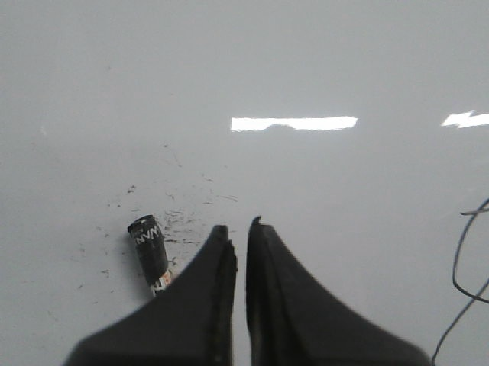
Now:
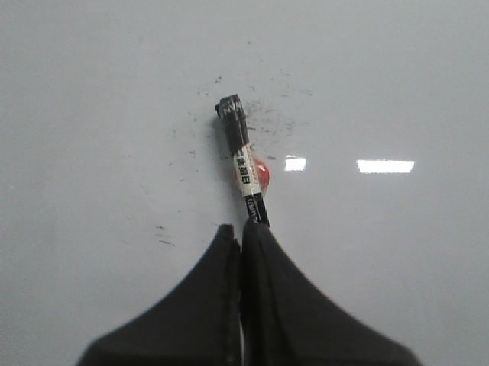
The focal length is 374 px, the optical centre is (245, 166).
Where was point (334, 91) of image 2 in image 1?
[260, 196]
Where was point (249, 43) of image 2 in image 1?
[165, 145]
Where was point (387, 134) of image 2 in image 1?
[315, 239]
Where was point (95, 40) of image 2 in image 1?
out of view
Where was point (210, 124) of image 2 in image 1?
[124, 239]
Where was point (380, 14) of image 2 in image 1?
[308, 112]
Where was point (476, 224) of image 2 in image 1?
[398, 320]
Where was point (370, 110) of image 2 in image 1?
[298, 215]
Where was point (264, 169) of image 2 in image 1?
hidden
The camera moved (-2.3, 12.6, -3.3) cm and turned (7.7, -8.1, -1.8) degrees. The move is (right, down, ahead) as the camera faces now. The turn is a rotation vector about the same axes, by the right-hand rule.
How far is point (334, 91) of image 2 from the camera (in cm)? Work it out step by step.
Match in image 1: (260, 196)
Lens distortion: small
With the camera's turn undone = (260, 196) rotated by (-7.7, 8.1, 1.8) degrees = (313, 250)
Shift in y = 250 − 91 = 159 px
Pixels from centre = 250 − 166 = 84 px
Depth = (focal length × move down − pixels from centre × move ahead) ÷ shift = (374 × 12.6 − 84 × (-3.3)) ÷ 159 = (4712.4 − (-277.2)) ÷ 159 = 4989.6 ÷ 159 = 31.4 cm
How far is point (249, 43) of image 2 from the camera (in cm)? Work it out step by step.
Match in image 1: (165, 145)
Lens distortion: small
With the camera's turn undone = (165, 145) rotated by (-7.7, 8.1, 1.8) degrees = (219, 194)
Shift in y = 194 − 43 = 151 px
Pixels from centre = 194 − 166 = 28 px
Depth = (focal length × move down − pixels from centre × move ahead) ÷ shift = (374 × 12.6 − 28 × (-3.3)) ÷ 151 = (4712.4 − (-92.4)) ÷ 151 = 4804.8 ÷ 151 = 31.8 cm
